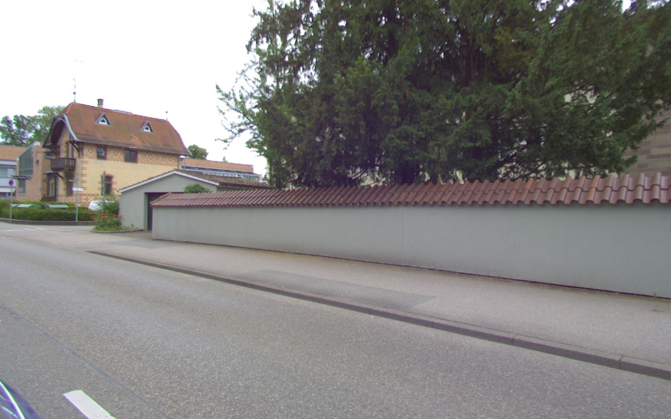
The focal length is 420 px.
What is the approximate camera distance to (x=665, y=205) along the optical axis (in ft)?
20.2

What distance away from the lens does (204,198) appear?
15.3 meters

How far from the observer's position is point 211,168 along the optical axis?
71.8m

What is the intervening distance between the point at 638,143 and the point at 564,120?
2.46 metres

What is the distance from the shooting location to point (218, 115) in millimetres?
22233

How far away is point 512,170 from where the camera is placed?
1224 centimetres

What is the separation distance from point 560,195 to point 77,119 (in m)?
47.3

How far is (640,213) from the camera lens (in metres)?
6.37

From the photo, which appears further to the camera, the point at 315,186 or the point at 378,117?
the point at 315,186

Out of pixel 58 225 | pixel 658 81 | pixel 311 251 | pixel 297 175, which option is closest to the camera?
pixel 658 81

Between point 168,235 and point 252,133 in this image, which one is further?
point 252,133

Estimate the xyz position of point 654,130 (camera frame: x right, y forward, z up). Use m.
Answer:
(7.01, 8.99, 1.69)

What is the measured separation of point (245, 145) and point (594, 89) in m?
20.5

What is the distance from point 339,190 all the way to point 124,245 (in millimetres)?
8997

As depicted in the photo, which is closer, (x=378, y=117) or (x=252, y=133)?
(x=378, y=117)

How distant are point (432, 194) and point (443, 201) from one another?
629 mm

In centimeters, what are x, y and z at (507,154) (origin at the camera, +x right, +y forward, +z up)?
(493, 1183, 152)

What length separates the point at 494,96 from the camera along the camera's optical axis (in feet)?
30.5

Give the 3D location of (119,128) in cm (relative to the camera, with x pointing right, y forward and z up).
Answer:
(-2349, 4628, 862)

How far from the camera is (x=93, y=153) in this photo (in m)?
42.4

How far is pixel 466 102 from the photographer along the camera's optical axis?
30.1ft

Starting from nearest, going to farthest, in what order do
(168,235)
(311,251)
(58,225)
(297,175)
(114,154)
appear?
(311,251), (297,175), (168,235), (58,225), (114,154)

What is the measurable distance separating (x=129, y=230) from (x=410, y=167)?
18.3m
